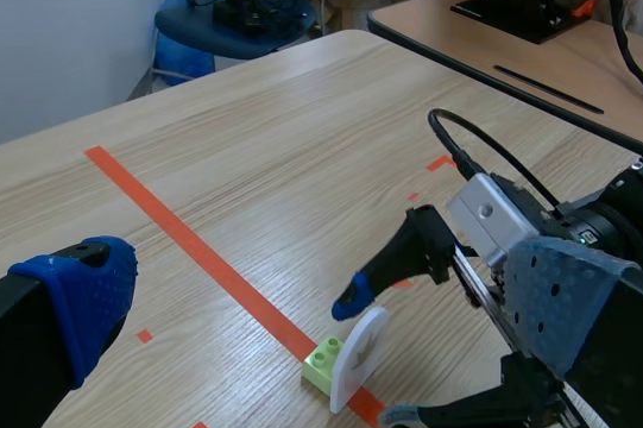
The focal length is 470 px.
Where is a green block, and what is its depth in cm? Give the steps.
Position in the image: (319, 365)
Edge pixels: (315, 384), (327, 338)
Size in the image = sqrt((327 - 315)^2 + (384 - 338)^2) = 48 px
Real size: about 3.3 cm
Depth = focal length * real size / size in the image = 470 * 3.3 / 48 = 32.3 cm
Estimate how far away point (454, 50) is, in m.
0.784
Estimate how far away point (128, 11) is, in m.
1.625
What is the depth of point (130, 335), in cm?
35.3
